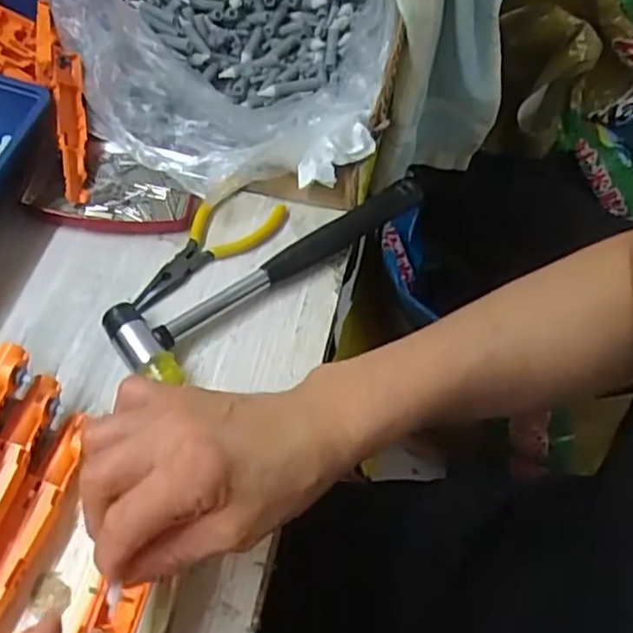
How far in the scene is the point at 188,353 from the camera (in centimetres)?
41.8

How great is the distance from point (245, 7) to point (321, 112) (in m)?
0.154

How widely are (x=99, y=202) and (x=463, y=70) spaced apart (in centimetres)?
30.9

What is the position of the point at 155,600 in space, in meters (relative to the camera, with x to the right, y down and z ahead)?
(-0.074, 0.127, 0.330)

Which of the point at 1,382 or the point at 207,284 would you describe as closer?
the point at 1,382

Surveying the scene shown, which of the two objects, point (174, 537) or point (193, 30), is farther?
point (193, 30)

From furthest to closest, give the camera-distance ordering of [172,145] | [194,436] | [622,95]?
[622,95], [172,145], [194,436]

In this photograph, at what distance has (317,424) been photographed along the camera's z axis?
0.307 metres

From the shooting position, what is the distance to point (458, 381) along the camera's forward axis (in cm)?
33.8

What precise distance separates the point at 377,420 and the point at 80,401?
17.9 cm

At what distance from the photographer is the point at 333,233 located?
18.29 inches

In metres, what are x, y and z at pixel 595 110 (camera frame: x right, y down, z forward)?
(0.373, -0.279, 0.934)

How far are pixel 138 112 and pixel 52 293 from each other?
15.0 cm

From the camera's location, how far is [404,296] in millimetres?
803

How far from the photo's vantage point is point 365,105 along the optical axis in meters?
0.484

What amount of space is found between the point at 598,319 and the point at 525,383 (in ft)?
0.157

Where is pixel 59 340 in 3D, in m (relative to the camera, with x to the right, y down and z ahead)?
(-0.157, 0.015, 0.416)

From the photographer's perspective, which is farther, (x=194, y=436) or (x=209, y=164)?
(x=209, y=164)

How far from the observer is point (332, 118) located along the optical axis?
48.1cm

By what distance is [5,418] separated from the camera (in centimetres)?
35.3

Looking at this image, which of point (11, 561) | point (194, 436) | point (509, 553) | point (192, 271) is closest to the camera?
point (194, 436)

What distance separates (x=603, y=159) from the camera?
2.980 ft

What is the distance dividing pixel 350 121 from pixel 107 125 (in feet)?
0.588
